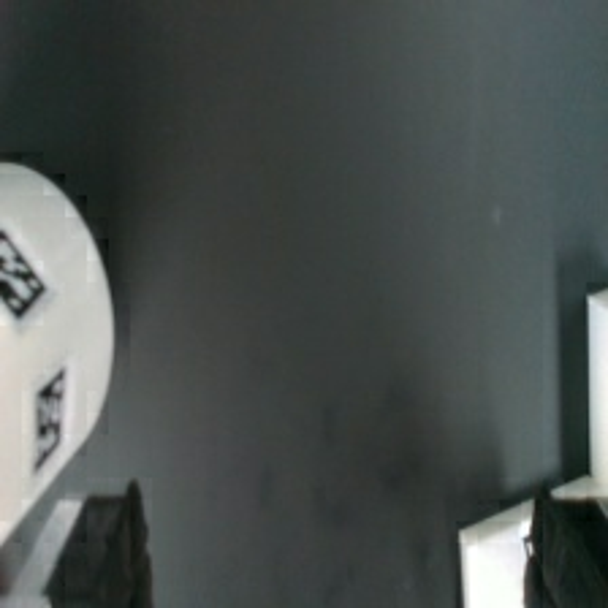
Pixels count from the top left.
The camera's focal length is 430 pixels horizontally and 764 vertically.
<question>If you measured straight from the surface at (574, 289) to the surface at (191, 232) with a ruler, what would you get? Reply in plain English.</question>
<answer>About 8.6 inches.</answer>
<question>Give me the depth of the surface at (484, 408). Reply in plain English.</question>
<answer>I'd say 10.0 inches.</answer>
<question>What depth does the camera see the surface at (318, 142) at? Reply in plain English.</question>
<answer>I'd estimate 8.6 inches.</answer>
